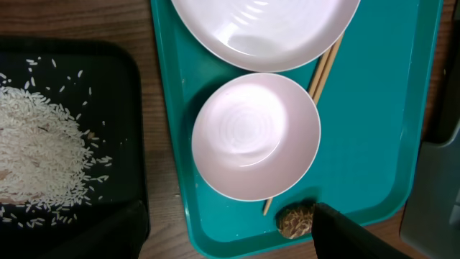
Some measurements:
Prompt: You're trying to reach the wide white plate @ (x=267, y=35). Move left or right? Answer in a sentence.
Response: Compared with the jaws, the wide white plate @ (x=267, y=35) is off to the right.

Prompt: You're trying to reach the small pinkish-white bowl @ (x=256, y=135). Move left or right? Answer in a sentence.
Response: Compared with the jaws, the small pinkish-white bowl is off to the right.

Prompt: Forward gap along the approach axis between gripper tips and the small pinkish-white bowl? Answer in a sentence.
Response: In the pointing direction, the distance still to close between the jaws and the small pinkish-white bowl is 150 mm.

Prompt: fingertips to the wide white plate @ (x=267, y=35), forward component along the gripper's pointing direction only? Answer in a sentence.
Response: In the pointing direction, the distance still to close between the jaws and the wide white plate @ (x=267, y=35) is 173 mm.

